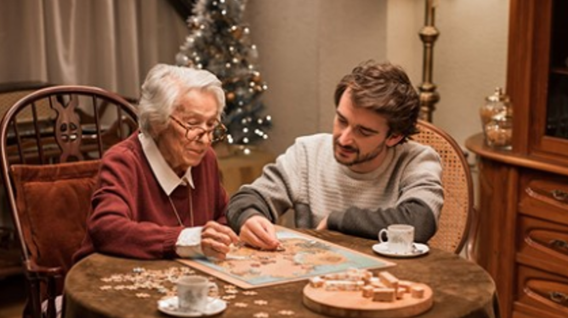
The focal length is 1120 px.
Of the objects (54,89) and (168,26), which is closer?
(54,89)

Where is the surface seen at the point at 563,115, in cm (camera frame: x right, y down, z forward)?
(98, -15, 396)

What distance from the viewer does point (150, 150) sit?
9.43 ft

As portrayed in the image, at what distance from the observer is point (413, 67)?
15.7 feet

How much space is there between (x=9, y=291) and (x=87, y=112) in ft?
2.99

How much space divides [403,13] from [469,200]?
1.69 m

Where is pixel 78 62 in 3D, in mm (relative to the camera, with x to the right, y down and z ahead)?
(-960, -453, 5237)

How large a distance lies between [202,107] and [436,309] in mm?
858

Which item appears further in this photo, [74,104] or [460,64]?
[460,64]

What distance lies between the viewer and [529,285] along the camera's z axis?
4.03m

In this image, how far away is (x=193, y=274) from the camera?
2.56 meters

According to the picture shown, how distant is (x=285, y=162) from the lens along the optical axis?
3092 mm

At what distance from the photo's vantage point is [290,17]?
17.4 ft

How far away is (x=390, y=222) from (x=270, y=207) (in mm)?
357

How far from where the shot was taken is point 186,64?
502cm

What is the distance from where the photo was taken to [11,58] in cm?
501

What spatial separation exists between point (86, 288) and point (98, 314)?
159mm

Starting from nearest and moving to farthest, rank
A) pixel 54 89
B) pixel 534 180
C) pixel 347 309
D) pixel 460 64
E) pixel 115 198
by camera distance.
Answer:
pixel 347 309 → pixel 115 198 → pixel 54 89 → pixel 534 180 → pixel 460 64

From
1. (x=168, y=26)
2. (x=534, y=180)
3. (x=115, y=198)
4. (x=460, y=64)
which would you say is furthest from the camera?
(x=168, y=26)

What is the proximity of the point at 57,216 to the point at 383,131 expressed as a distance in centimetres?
96

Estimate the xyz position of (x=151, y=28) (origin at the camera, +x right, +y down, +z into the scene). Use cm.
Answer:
(-65, -64, 545)

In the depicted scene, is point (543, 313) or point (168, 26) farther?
point (168, 26)

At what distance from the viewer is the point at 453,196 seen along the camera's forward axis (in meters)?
3.26
